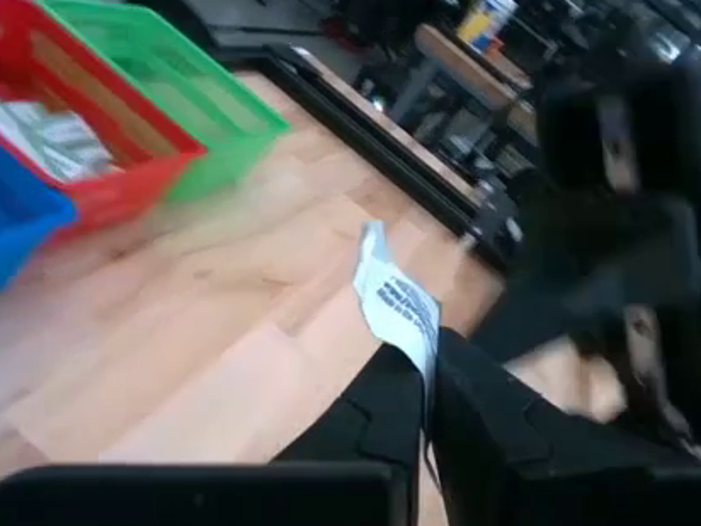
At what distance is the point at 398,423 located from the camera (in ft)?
0.221

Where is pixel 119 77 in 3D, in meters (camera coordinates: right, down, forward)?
(-0.138, -0.111, 0.335)

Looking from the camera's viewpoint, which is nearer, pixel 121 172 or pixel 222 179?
pixel 121 172

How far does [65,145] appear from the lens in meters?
0.317

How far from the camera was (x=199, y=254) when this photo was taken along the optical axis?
35.0 centimetres

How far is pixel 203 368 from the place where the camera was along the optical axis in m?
0.286

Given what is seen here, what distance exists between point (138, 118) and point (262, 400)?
0.185 m

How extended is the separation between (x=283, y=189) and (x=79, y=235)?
0.193m

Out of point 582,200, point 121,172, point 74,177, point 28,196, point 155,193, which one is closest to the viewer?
point 582,200

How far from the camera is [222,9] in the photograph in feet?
11.379

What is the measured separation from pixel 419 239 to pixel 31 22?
358mm

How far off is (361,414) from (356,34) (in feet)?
15.001

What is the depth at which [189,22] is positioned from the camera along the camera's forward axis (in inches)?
20.54

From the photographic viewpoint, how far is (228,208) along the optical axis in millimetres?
404

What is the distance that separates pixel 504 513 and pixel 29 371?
23.1cm

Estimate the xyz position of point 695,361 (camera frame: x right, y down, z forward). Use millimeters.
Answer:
(113, 32, 174)

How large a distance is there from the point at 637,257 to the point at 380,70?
2580 millimetres

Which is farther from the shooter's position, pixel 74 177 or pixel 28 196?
pixel 74 177

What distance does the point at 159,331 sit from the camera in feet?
0.945

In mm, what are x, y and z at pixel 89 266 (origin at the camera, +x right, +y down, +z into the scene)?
(-137, 2, 294)

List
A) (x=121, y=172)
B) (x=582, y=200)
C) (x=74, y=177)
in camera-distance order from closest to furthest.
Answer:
(x=582, y=200) → (x=121, y=172) → (x=74, y=177)

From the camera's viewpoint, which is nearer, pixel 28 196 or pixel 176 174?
pixel 28 196

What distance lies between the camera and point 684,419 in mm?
179
